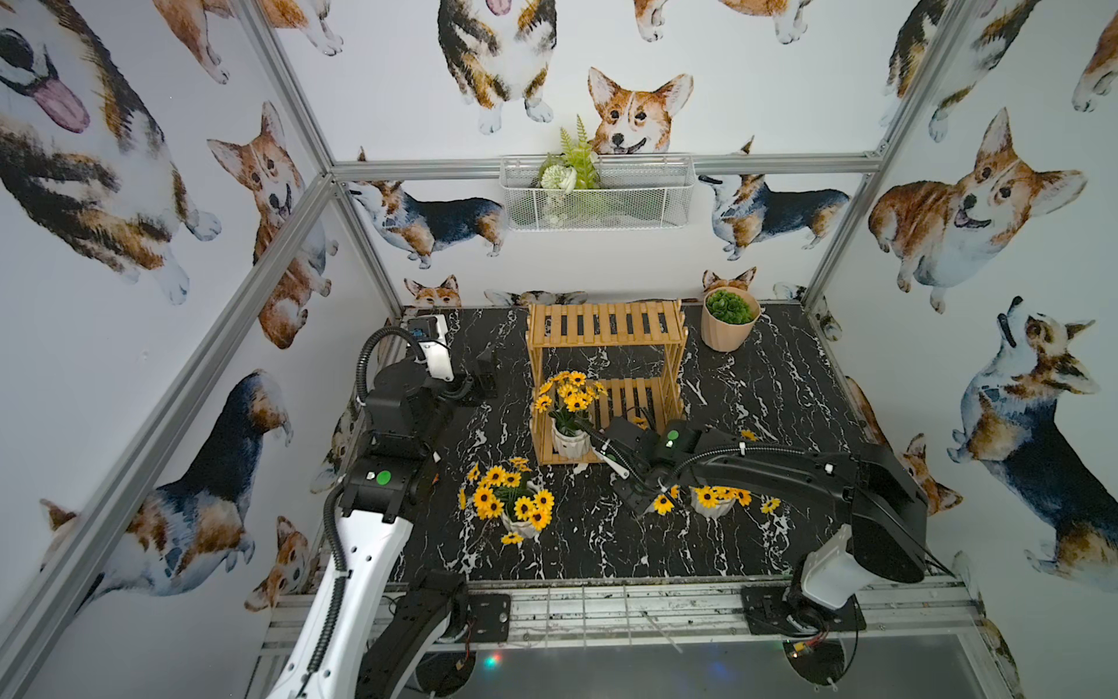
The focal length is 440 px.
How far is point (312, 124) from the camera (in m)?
0.857
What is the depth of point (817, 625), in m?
0.659
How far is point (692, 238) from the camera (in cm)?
111.6
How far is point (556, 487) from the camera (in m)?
0.909
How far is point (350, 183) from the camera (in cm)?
97.3
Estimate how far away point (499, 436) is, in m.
0.982
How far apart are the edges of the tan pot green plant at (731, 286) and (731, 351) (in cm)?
16.7
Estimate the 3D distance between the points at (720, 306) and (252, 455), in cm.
99.2
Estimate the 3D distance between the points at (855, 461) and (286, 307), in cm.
93.2
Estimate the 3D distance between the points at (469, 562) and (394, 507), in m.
0.430
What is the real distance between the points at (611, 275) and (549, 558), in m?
0.727
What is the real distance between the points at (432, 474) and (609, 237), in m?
0.776
